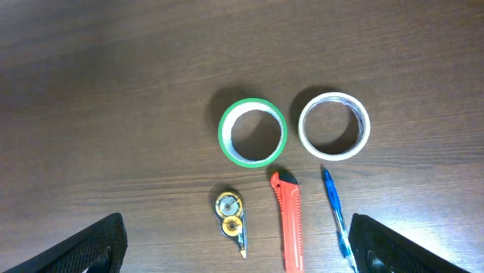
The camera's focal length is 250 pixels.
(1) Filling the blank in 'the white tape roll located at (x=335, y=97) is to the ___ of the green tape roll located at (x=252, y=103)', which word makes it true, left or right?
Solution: right
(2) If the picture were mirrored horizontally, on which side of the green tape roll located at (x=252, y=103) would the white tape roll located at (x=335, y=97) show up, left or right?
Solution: left
